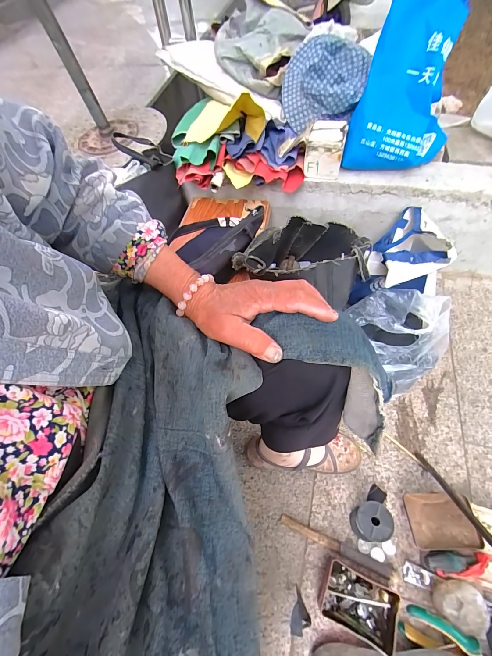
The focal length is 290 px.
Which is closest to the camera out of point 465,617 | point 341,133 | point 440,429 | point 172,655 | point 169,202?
point 172,655

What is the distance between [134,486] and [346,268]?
1.959 feet

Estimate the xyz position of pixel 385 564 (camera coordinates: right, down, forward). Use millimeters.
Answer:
(253, 431, 520)

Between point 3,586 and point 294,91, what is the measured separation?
1096mm

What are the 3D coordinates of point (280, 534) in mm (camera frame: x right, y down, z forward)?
(68, 408, 564)

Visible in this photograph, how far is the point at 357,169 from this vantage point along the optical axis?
0.79 metres

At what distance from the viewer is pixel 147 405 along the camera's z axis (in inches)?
10.98

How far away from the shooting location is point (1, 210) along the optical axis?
0.19 m

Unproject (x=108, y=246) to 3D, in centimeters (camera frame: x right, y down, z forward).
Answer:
(-13.8, -8.2, 28.7)

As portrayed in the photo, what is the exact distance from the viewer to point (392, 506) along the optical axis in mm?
573

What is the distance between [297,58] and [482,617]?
1.28 metres

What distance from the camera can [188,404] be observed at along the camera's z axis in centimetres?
28.2

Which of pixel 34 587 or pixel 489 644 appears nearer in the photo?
pixel 34 587

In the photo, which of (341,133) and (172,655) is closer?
(172,655)

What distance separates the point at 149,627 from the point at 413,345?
2.051 ft

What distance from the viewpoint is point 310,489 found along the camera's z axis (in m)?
0.61

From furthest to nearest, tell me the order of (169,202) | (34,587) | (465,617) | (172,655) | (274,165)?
(169,202), (274,165), (465,617), (172,655), (34,587)

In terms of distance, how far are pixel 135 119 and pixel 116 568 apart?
1.59 m

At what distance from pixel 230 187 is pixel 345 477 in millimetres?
876

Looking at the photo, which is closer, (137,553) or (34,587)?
(34,587)

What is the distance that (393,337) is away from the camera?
674 millimetres

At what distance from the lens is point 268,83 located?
0.91m

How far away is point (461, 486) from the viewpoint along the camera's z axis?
0.58 meters
